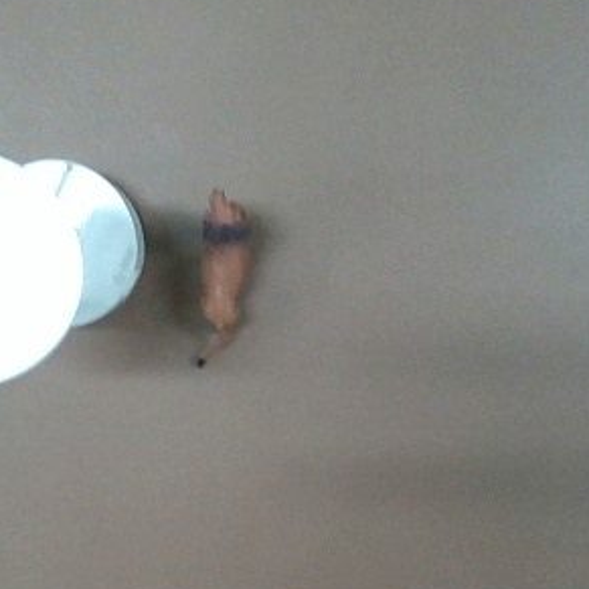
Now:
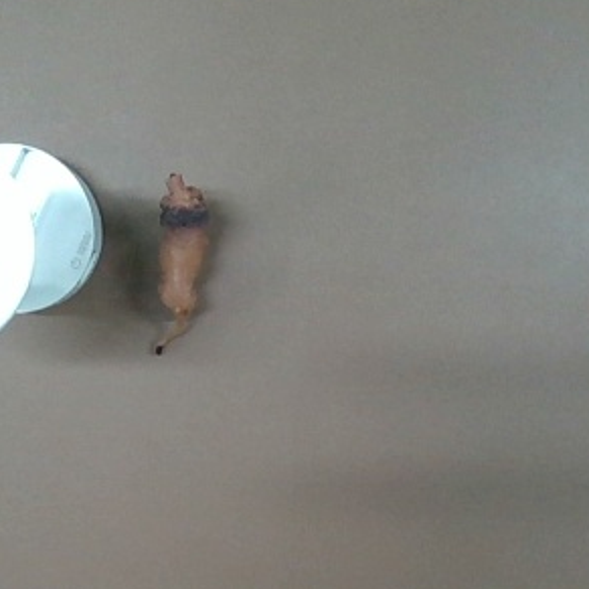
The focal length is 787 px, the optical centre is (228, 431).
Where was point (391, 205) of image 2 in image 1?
[433, 216]
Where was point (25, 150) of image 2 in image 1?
[68, 167]
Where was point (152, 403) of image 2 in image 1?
[194, 415]
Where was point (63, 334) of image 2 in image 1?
[108, 347]
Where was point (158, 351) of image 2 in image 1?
[200, 363]
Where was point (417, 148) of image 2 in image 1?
[460, 159]
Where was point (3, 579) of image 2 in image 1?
[47, 587]
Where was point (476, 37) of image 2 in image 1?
[521, 45]
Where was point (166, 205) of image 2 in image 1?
[209, 221]
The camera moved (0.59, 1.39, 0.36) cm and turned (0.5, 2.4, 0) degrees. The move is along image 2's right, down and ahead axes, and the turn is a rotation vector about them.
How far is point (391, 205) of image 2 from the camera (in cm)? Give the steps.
Same point in image 1: (433, 216)
Lens distortion: small
With the camera's turn undone = (433, 216) rotated by (-0.5, -2.4, 0) degrees = (398, 225)
Disparity in y = 225 − 205 = 20 px
Pixels from centre = 225 − 431 = -206 px
Depth = (focal length × move down − pixels from centre × move ahead) ÷ disparity = (787 × 1.39 − (-206) × 0.36) ÷ 20 = (1093.93 − (-74.16)) ÷ 20 = 1168.09 ÷ 20 = 58.4 cm
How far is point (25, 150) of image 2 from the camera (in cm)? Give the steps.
Same point in image 1: (68, 167)
Lens distortion: small
With the camera's turn undone = (68, 167) rotated by (-0.5, -2.4, 0) degrees = (34, 172)
Disparity in y = 172 − 150 = 22 px
Pixels from centre = 172 − 431 = -259 px
Depth = (focal length × move down − pixels from centre × move ahead) ÷ disparity = (787 × 1.39 − (-259) × 0.36) ÷ 22 = (1093.93 − (-93.24)) ÷ 22 = 1187.17 ÷ 22 = 54.0 cm
